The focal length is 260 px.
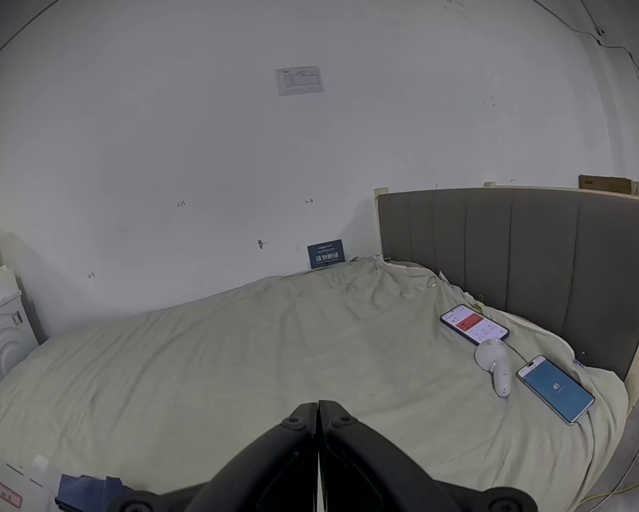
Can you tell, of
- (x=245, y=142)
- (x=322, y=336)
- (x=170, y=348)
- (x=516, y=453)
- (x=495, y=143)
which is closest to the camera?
(x=516, y=453)

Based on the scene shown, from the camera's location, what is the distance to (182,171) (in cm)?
110.9

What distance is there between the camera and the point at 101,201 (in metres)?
1.031

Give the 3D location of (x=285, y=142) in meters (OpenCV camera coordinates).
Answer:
(-0.163, -0.550, 1.185)

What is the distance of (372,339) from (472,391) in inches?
10.00

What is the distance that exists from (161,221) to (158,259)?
190mm

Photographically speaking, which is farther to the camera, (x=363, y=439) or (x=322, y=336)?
(x=322, y=336)

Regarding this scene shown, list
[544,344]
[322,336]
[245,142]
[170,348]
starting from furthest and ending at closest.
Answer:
1. [245,142]
2. [170,348]
3. [322,336]
4. [544,344]

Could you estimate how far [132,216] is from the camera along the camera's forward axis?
108.5 cm

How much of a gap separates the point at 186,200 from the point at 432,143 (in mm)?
1339

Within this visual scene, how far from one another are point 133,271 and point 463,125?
2.049 meters

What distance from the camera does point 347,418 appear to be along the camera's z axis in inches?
3.19

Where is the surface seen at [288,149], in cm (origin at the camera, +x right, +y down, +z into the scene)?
(-15.0, -51.6, 119.2)

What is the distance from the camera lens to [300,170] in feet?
4.013

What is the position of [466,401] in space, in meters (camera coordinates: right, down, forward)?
(0.235, 0.223, 0.325)

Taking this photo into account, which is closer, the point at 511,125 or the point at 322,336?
the point at 322,336

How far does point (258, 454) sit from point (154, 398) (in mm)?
575

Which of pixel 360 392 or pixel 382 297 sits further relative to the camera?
pixel 382 297

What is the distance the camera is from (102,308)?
110.5 cm

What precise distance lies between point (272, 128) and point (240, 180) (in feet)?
0.964

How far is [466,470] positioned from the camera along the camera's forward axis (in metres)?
0.214

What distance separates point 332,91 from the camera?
46.38 inches

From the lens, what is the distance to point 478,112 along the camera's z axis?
134.3cm
